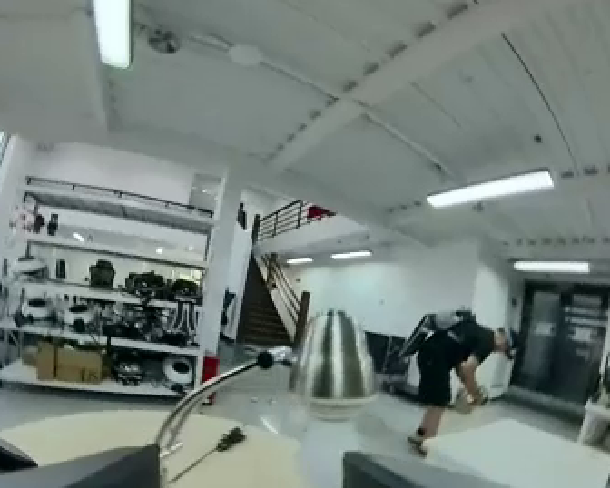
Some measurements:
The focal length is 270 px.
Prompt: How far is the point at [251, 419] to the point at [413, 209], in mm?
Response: About 3572 millimeters.

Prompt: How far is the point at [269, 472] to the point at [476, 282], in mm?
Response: About 4656 millimeters.

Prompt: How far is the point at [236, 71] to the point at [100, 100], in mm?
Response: About 1223 millimeters.

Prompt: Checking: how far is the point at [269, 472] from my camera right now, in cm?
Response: That's 49.8 centimeters.

